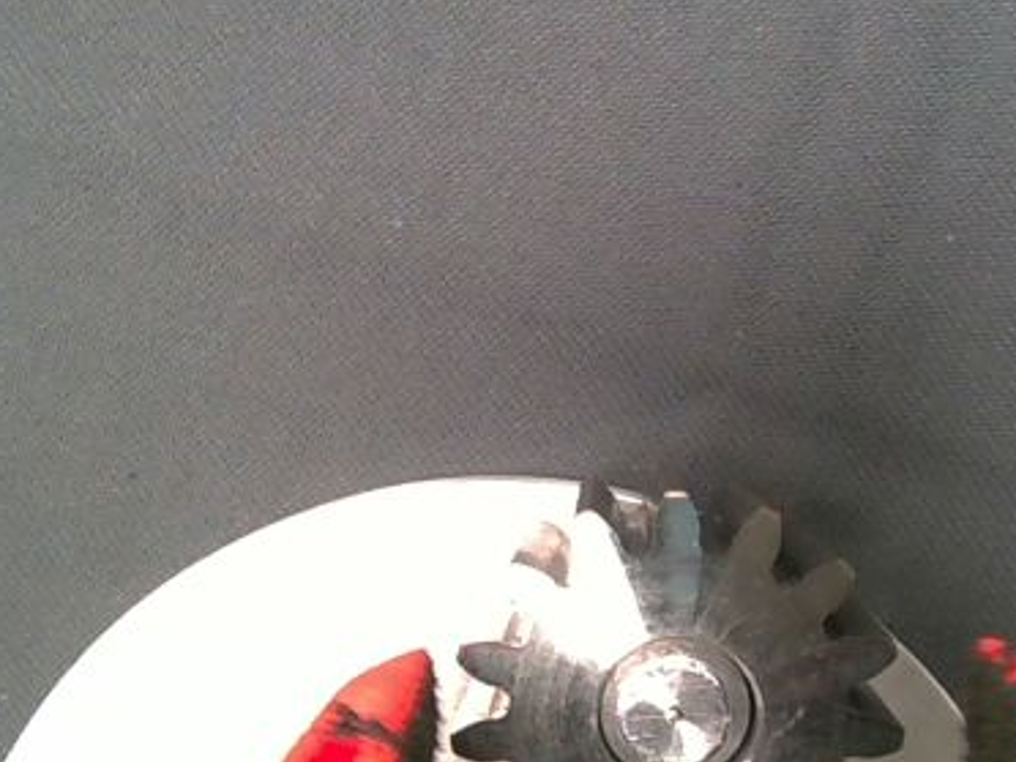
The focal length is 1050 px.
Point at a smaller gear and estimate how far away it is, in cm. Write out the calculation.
Position in the image: (686, 716)
Edge pixels: (504, 693), (897, 743)
Size in the image = sqrt((897 - 504)**2 + (743 - 693)**2) = 396 px
Actual size ~ 3.6 cm
Distance = focal length * actual size / size in the image = 1050 * 3.6 / 396 = 9.5 cm
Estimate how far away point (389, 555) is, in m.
0.128
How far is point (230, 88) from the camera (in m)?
0.131
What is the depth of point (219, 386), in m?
0.133
